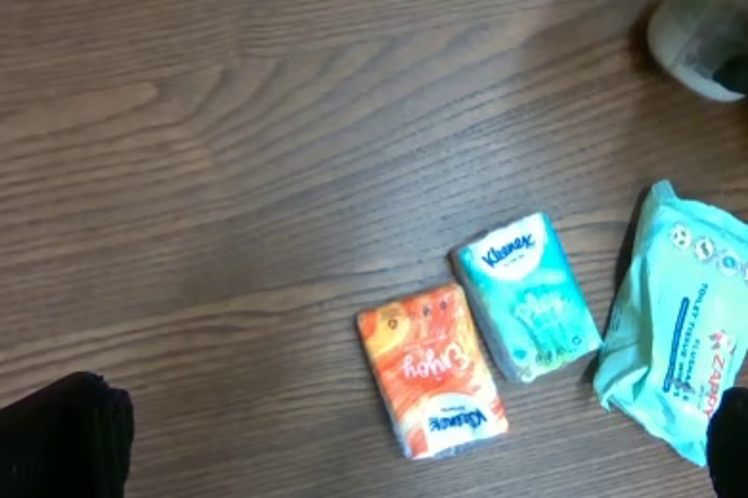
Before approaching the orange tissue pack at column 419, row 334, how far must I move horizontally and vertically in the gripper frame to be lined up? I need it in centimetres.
Go 0.2 cm to the right and 11.6 cm down.
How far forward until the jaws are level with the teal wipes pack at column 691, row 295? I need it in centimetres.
About 19.0 cm along the axis.
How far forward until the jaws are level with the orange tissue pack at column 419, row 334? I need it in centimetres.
About 16.3 cm along the axis.
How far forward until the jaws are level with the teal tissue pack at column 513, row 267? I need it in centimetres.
About 18.5 cm along the axis.
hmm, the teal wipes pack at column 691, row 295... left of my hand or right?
Confirmed: right.
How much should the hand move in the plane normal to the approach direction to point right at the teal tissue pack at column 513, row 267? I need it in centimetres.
Aligning the claw with the teal tissue pack at column 513, row 267 in gripper coordinates takes 4.7 cm to the right and 9.3 cm down.
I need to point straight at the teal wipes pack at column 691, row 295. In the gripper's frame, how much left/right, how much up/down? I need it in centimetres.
To center the teal wipes pack at column 691, row 295 on the tool axis, the gripper moves 14.0 cm to the right and 11.4 cm down.
